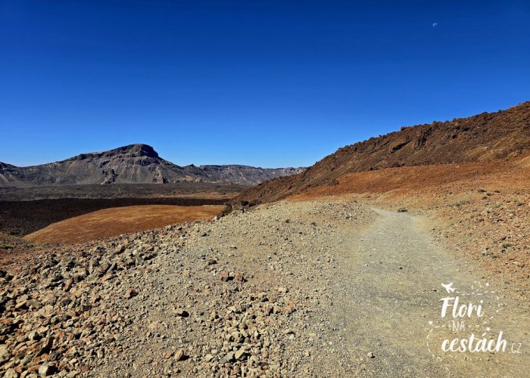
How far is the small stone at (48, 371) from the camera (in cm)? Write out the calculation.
Edge pixels: (38, 370), (55, 370)
Actual size ~ 32.8 cm
Apparent size = 55 - 38 = 17 px
Focal length ~ 320 px
Depth = focal length * actual size / apparent size = 320 * 32.8 / 17 = 617.4 cm
